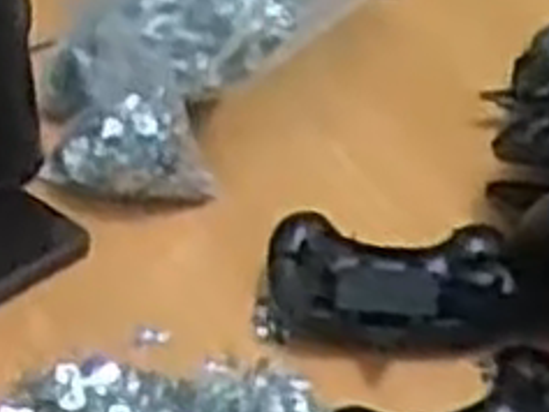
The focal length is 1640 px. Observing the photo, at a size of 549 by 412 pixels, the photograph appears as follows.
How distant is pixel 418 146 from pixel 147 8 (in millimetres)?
179

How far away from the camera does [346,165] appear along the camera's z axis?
95.3 centimetres

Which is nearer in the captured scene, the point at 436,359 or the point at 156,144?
the point at 436,359

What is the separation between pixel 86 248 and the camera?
0.937 metres

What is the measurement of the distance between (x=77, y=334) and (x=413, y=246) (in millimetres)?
185

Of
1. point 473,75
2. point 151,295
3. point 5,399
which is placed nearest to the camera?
point 5,399

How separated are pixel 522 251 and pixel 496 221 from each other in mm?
38

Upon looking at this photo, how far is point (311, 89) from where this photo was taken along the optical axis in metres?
1.017

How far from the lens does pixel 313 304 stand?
857 mm

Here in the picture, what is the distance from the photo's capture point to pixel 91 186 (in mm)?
947

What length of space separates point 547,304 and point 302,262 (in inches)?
5.43

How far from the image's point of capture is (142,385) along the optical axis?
0.774 m

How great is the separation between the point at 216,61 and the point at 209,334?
202 millimetres

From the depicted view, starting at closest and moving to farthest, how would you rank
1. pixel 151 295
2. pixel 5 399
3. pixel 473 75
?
pixel 5 399 < pixel 151 295 < pixel 473 75

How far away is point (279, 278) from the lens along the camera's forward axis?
87.5cm

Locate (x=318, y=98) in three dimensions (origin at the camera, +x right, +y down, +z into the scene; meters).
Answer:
(0.027, -0.066, 1.010)

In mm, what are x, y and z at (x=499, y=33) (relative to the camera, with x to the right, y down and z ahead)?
(141, -108, 1029)

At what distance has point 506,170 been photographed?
910 mm

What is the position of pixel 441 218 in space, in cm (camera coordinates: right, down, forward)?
(9.1, 0.7, 89.2)

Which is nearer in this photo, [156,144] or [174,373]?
[174,373]

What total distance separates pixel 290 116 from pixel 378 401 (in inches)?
9.87

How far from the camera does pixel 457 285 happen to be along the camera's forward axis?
2.772 feet
